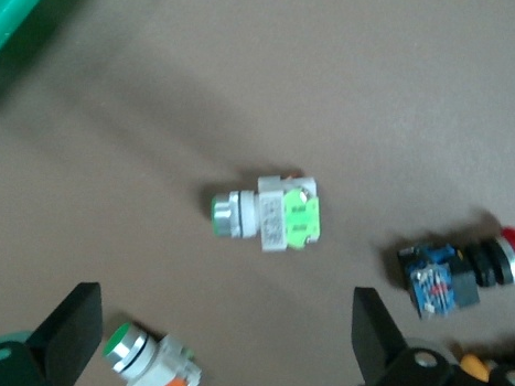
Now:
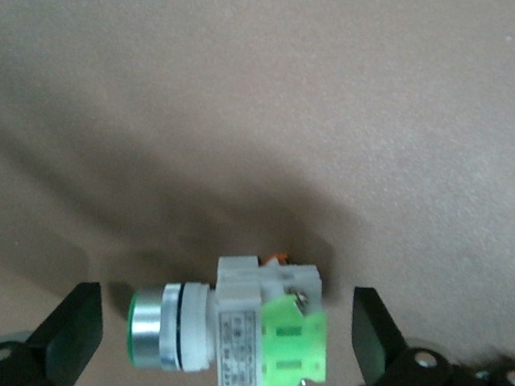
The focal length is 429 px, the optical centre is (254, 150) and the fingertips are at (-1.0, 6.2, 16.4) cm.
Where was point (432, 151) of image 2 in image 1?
[377, 110]
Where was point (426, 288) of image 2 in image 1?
[379, 192]
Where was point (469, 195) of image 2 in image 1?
[400, 135]
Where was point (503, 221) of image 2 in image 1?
[422, 150]
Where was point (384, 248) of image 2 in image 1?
[353, 169]
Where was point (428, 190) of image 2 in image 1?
[376, 133]
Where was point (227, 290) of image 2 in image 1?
[265, 190]
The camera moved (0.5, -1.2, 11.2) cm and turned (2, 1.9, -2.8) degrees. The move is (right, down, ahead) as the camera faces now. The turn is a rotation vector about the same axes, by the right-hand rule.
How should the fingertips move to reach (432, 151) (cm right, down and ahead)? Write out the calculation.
Same point in image 1: (377, 110)
Lens distortion: small
With the camera's turn undone = (377, 110) rotated by (-2, -1.9, 2.8) degrees = (363, 131)
Shift in x = 363 - 432 = -69 px
Pixels from centre = 363 - 254 = 109 px
Depth = (focal length · move right - pixels from centre · move ahead) / shift = (429 · 0.5 - 109 · 11.2) / (-69) = (214.5 - 1220.8) / (-69) = -1006.3 / (-69) = 14.6 cm
Right of the camera = (x - centre x) · depth / focal length = (432 - 254) · 14.6 / 429 = 6.1 cm
Down from the camera = (y - centre y) · depth / focal length = (151 - 150) · 14.6 / 429 = 0.0 cm
Offset = (right, down, depth) - fingertips = (6.1, 0.0, 14.6) - (-1.0, 6.2, 16.4) = (7.1, -6.2, -1.8) cm
Between the fingers? no
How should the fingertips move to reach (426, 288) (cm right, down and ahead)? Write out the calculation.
Same point in image 1: (379, 192)
Lens distortion: small
With the camera's turn undone = (379, 192) rotated by (-2, -1.9, 2.8) degrees = (362, 212)
Shift in y = 212 - 288 = -76 px
Pixels from centre = 212 - 150 = 62 px
Depth = (focal length · move down - pixels from centre · move ahead) / shift = (429 · (-1.2) - 62 · 11.2) / (-76) = (-514.8 - 694.4) / (-76) = -1209.2 / (-76) = 15.9 cm
Right of the camera = (x - centre x) · depth / focal length = (426 - 254) · 15.9 / 429 = 6.4 cm
Down from the camera = (y - centre y) · depth / focal length = (288 - 150) · 15.9 / 429 = 5.1 cm
Offset = (right, down, depth) - fingertips = (6.4, 5.1, 15.9) - (-1.0, 6.2, 16.4) = (7.4, -1.1, -0.5) cm
Between the fingers? no
